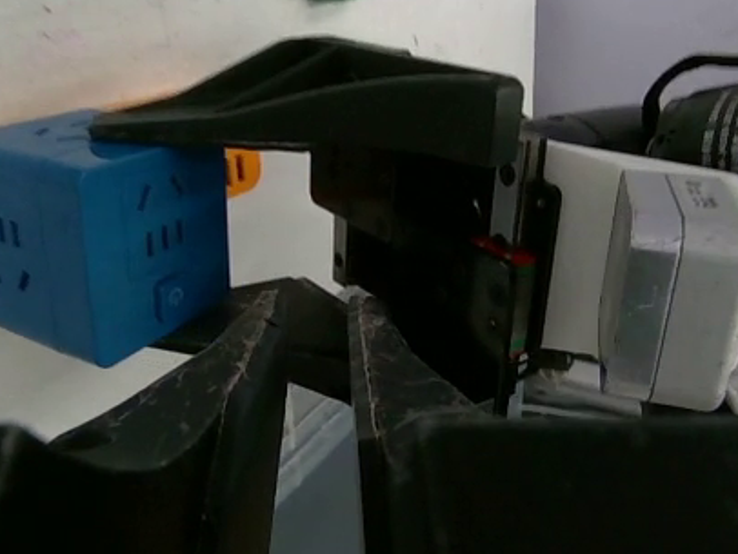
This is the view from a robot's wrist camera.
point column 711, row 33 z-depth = 708 mm
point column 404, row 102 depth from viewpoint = 178 mm
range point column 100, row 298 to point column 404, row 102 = 98 mm
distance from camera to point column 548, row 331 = 203 mm
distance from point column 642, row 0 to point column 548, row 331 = 644 mm
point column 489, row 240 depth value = 202 mm
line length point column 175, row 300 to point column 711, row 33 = 682 mm
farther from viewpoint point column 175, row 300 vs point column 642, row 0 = Point column 642, row 0
